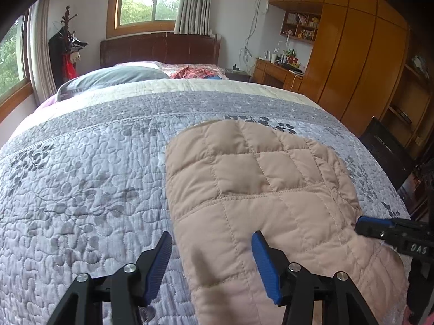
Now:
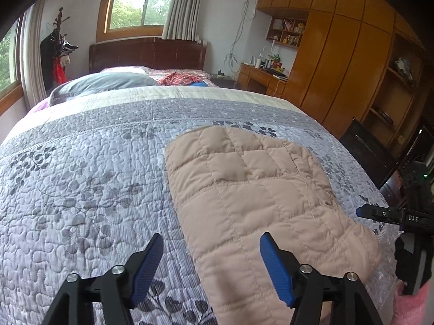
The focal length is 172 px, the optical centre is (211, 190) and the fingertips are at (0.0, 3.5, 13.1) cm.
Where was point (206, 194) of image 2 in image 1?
[208, 209]
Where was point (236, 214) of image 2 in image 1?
[244, 242]
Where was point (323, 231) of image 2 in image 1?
[350, 263]
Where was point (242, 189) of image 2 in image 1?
[255, 205]
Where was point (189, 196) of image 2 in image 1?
[188, 210]
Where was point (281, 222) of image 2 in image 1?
[303, 253]
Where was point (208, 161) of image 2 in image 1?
[214, 165]
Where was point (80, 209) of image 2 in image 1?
[70, 216]
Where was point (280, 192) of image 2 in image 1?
[303, 210]
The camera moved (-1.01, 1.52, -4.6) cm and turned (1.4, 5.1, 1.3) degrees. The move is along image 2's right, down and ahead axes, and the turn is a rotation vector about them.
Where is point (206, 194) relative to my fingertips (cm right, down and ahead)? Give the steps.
In image 1: (208, 209)
Lens distortion: small
Without the rotation = (208, 209) rotated by (-1.4, -5.1, -1.3) degrees = (193, 214)
Disparity in y = 214 - 194 = 20 px
Pixels from centre = 214 - 190 = 24 px
Depth = (focal length · move down - pixels from centre · move ahead) / disparity = (172 · 1.52 - 24 · (-4.6)) / 20 = (261.44 - (-110.4)) / 20 = 371.84 / 20 = 18.6 cm
Right of the camera = (x - centre x) · depth / focal length = (206 - 211) · 18.6 / 172 = -0.5 cm
Down from the camera = (y - centre y) · depth / focal length = (194 - 190) · 18.6 / 172 = 0.4 cm
From the fingertips = (right, down, depth) - fingertips = (-0.5, 0.4, 18.6) - (0.0, 3.5, 13.1) = (-0.5, -3.1, 5.5) cm
Between the fingers? no
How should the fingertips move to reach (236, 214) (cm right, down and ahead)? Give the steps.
In image 1: (244, 242)
Lens distortion: small
Without the rotation = (244, 242) rotated by (-1.4, -5.1, -1.3) degrees = (230, 245)
Disparity in y = 245 - 214 = 31 px
Pixels from centre = 245 - 190 = 55 px
Depth = (focal length · move down - pixels from centre · move ahead) / disparity = (172 · 1.52 - 55 · (-4.6)) / 31 = (261.44 - (-253)) / 31 = 514.44 / 31 = 16.6 cm
Right of the camera = (x - centre x) · depth / focal length = (236 - 211) · 16.6 / 172 = 2.4 cm
Down from the camera = (y - centre y) · depth / focal length = (214 - 190) · 16.6 / 172 = 2.3 cm
From the fingertips = (right, down, depth) - fingertips = (2.4, 2.3, 16.6) - (0.0, 3.5, 13.1) = (2.4, -1.2, 3.5) cm
Between the fingers? no
